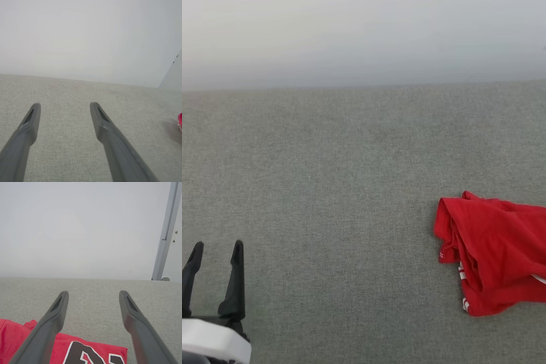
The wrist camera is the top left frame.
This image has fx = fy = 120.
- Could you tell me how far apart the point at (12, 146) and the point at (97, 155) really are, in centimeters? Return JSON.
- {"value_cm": 18.3}
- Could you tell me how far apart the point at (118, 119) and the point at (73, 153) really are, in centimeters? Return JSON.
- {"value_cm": 13.8}
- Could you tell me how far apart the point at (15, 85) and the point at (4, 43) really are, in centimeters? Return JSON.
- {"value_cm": 26.9}
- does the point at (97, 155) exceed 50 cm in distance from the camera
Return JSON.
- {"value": false}
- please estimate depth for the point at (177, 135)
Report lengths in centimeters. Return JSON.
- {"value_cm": 31.2}
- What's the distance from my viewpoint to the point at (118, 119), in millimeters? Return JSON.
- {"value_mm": 305}
